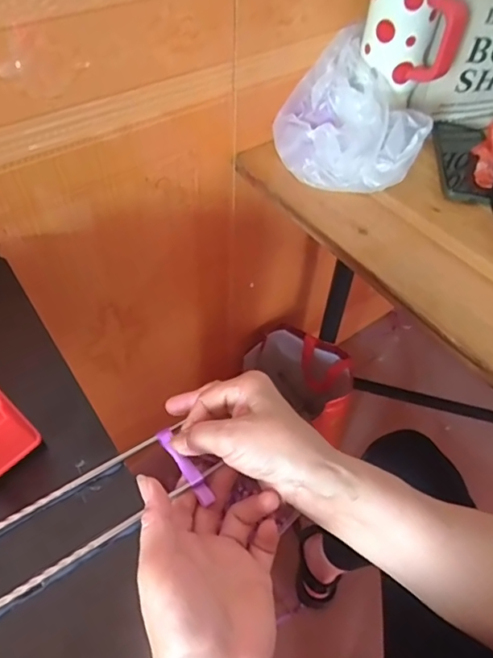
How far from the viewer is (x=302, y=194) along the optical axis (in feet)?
2.13

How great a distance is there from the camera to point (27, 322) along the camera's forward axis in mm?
489

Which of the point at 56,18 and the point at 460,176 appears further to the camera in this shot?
the point at 460,176

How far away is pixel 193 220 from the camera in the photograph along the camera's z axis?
74.2 centimetres

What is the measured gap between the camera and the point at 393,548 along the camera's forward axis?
33.7 centimetres

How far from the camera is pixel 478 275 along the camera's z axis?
1.867 feet

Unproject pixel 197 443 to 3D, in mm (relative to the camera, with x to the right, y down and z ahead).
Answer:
(-34, 80, 348)

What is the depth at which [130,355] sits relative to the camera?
2.749 ft

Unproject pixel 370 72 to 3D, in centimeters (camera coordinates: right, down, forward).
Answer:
(16.3, -33.6, 66.0)

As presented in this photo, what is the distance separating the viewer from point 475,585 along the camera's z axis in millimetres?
328

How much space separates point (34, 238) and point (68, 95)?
171 mm

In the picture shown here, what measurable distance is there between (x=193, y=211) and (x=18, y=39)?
0.32 metres

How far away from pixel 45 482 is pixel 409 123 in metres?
0.58

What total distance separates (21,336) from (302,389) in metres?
0.84

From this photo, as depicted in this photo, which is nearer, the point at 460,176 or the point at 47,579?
the point at 47,579

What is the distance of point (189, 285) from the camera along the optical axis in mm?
838

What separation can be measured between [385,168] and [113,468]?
47.8 cm

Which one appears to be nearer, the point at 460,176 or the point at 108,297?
the point at 108,297

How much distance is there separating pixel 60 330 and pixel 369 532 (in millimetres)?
526

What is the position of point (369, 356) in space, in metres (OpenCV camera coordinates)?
(0.352, 0.077, 1.440)

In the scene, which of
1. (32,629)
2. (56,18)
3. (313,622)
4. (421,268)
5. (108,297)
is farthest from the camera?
(313,622)

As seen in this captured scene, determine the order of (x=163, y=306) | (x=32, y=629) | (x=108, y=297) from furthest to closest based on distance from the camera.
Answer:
(x=163, y=306)
(x=108, y=297)
(x=32, y=629)

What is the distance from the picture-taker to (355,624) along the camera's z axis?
3.227 ft
